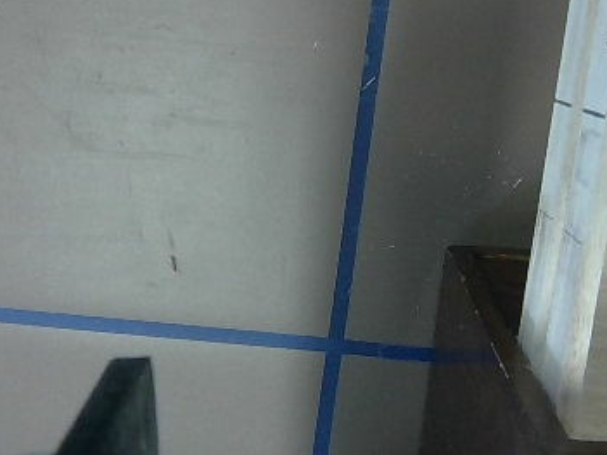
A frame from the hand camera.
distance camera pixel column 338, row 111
Somewhere near 45.5 centimeters.

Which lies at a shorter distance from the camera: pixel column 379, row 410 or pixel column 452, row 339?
It looks like pixel column 452, row 339 is nearer.

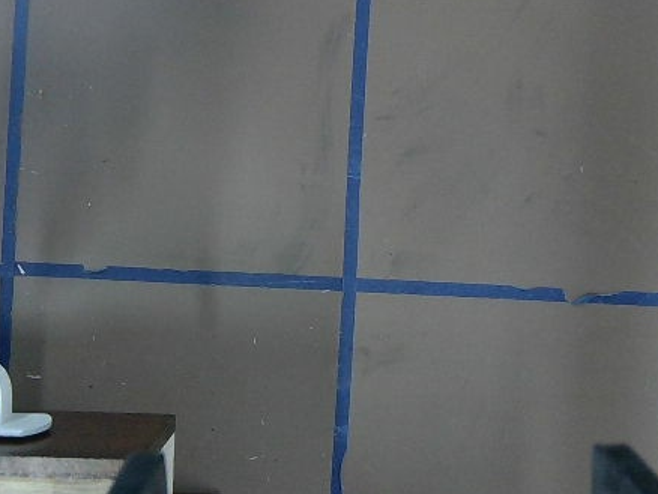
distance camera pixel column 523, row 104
Somewhere near 49.5 centimeters.

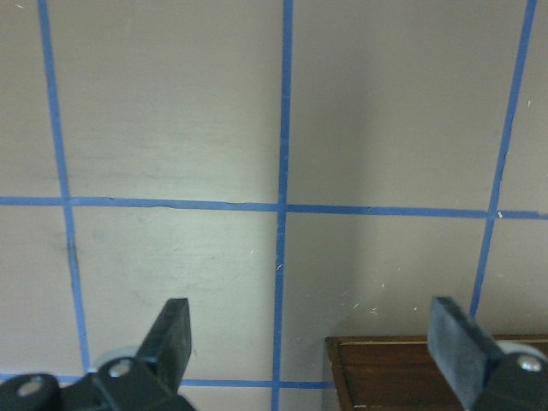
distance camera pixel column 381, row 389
Somewhere near 40.3 centimeters.

